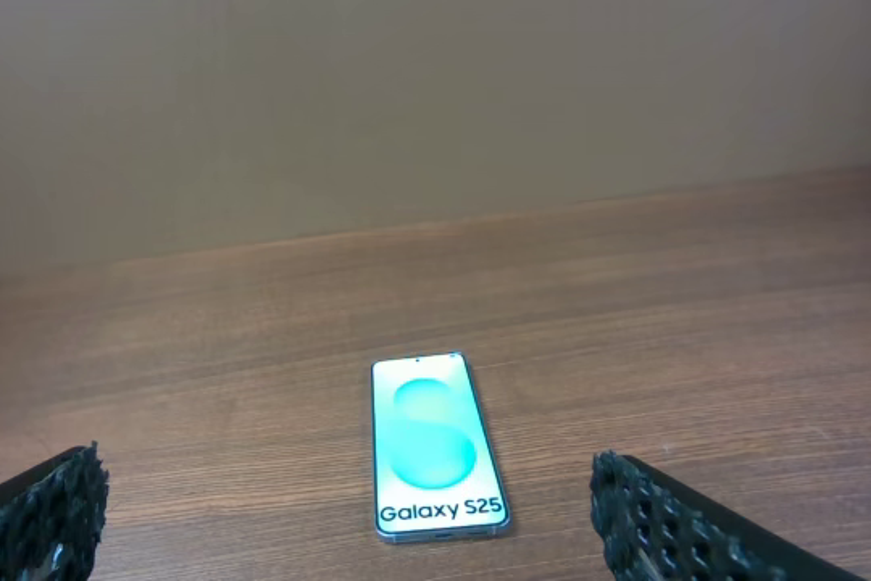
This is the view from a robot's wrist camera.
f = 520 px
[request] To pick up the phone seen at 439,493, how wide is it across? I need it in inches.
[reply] Approximately 2.7 in.
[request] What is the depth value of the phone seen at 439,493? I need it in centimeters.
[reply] Approximately 28.6 cm.
